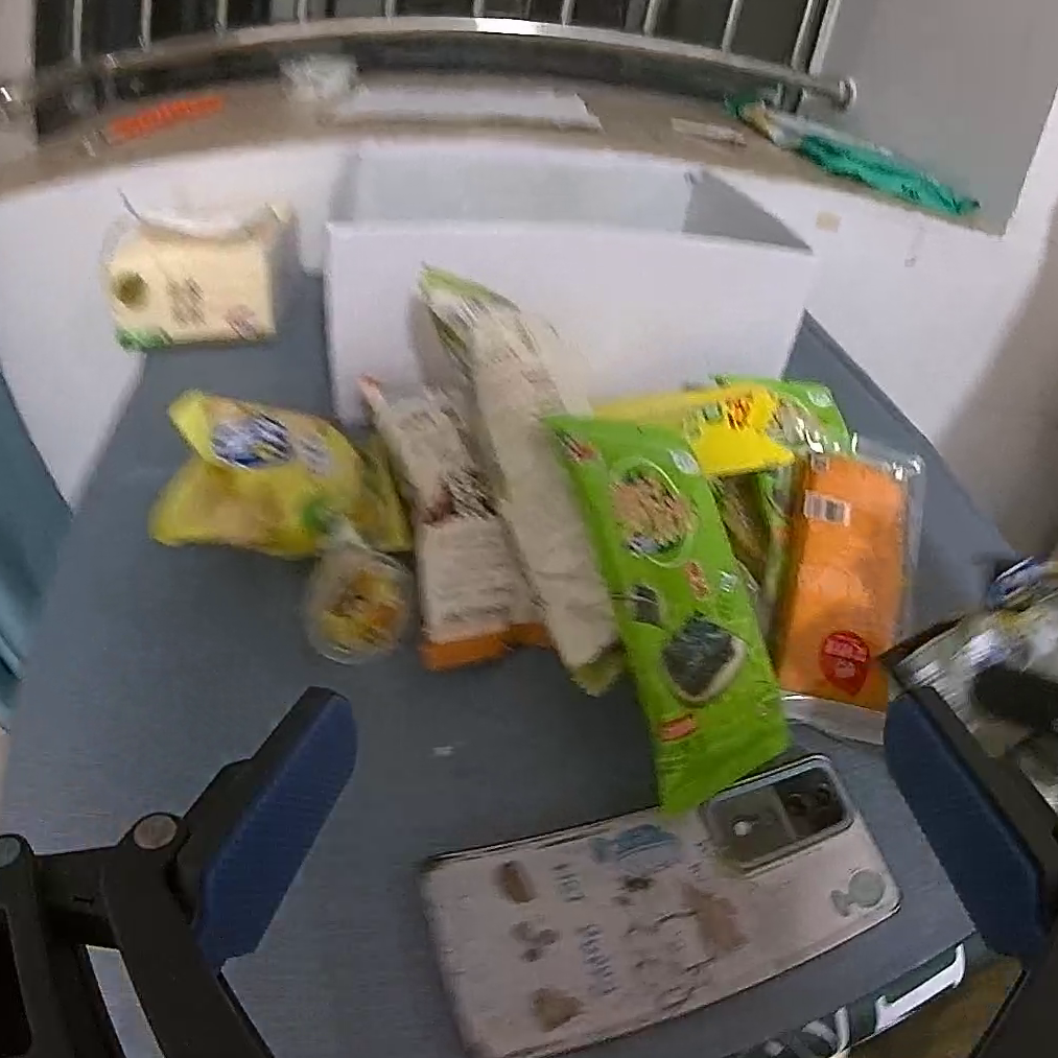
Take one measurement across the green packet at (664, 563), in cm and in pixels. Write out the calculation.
Actual span ≈ 14.0 cm
Edges: (622, 421), (730, 783)
Span in the image = √((730 - 622)² + (783 - 421)²) = 378 px
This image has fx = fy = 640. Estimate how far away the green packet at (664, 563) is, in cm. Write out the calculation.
Distance = focal length · actual span / span in the image = 640 · 14.0 / 378 = 23.7 cm
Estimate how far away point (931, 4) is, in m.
0.654
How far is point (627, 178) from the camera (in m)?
0.485
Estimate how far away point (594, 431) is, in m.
0.233
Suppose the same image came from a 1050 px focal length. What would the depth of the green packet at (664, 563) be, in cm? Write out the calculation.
Distance = focal length · actual span / span in the image = 1050 · 14.0 / 378 = 38.9 cm
